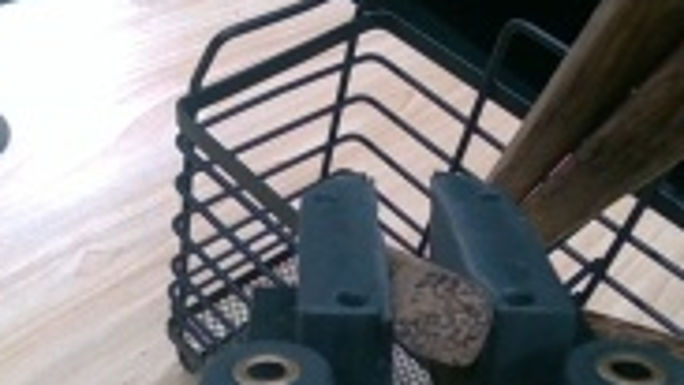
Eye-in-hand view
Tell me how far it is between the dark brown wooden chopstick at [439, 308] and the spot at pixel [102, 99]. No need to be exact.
344 mm
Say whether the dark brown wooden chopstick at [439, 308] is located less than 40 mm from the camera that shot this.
no
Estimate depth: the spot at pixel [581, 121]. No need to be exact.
70 mm
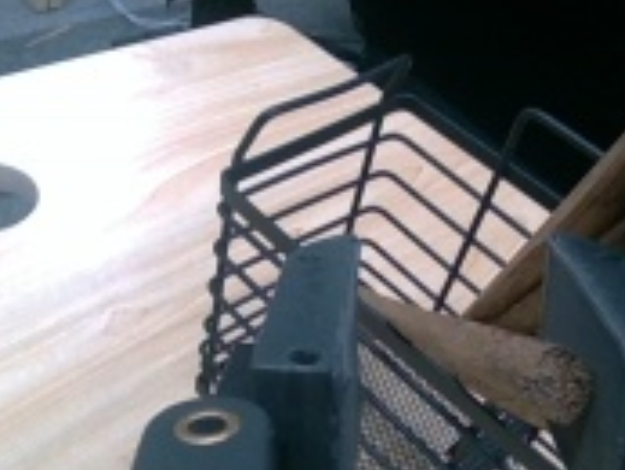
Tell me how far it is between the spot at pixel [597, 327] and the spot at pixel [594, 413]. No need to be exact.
9 mm
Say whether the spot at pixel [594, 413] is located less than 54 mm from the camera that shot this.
no
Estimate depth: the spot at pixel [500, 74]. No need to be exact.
1358 mm
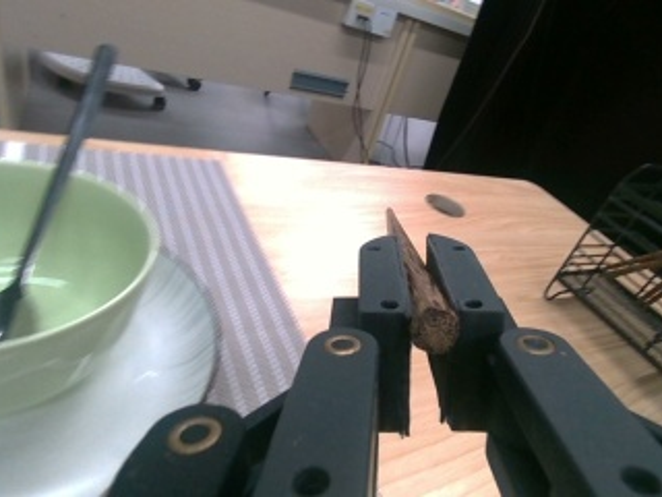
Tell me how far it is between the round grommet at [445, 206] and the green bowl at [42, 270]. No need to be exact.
396 mm
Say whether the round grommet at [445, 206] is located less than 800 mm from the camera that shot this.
yes
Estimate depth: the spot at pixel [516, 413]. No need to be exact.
63 mm
